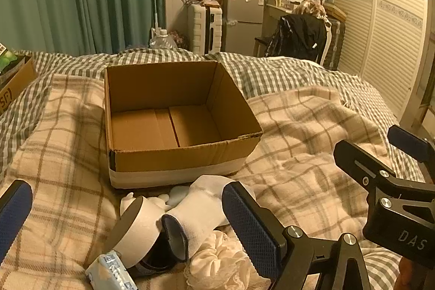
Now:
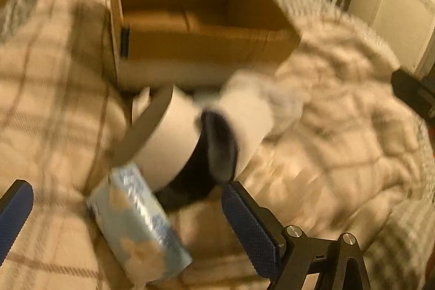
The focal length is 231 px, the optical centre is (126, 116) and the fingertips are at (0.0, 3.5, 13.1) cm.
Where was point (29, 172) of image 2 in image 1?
[45, 250]
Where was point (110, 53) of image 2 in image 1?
[105, 157]
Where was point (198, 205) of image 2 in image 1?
[164, 275]
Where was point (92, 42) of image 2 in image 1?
[91, 146]
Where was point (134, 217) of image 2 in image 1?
[113, 282]
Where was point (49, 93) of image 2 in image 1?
[58, 192]
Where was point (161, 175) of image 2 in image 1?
[132, 258]
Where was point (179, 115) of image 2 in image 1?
[146, 218]
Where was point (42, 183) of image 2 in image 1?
[54, 258]
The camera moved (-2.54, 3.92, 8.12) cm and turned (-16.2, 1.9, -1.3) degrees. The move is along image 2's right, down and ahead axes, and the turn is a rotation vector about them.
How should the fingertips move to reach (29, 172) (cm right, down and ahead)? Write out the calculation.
Match in image 1: (45, 250)
Lens distortion: too large to triangulate
Estimated depth ~ 16.6 cm
Right of the camera ~ -7.6 cm
Down from the camera ~ 4.3 cm
From the fingertips = (right, down, depth) - fingertips = (-7.6, 4.3, 16.6) - (0.0, 3.5, 13.1) = (-7.6, 0.8, 3.5) cm
Between the fingers? no
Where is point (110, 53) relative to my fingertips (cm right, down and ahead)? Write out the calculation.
Match in image 1: (105, 157)
Lens distortion: small
Without the rotation = (105, 157) rotated by (16.2, -1.9, 1.3) degrees = (97, 91)
Parallax in y = 91 - 53 = 38 px
Pixels from centre = 91 - 116 = -25 px
Depth = (focal length * move down - pixels from centre * move ahead) / parallax = (231 * 3.92 - (-25) * 8.12) / 38 = (905.52 - (-203)) / 38 = 1108.52 / 38 = 29.2 cm
Right of the camera ~ -2.1 cm
Down from the camera ~ -8.2 cm
From the fingertips = (right, down, depth) - fingertips = (-2.1, -8.2, 29.2) - (0.0, 3.5, 13.1) = (-2.1, -11.7, 16.1) cm
Between the fingers? no
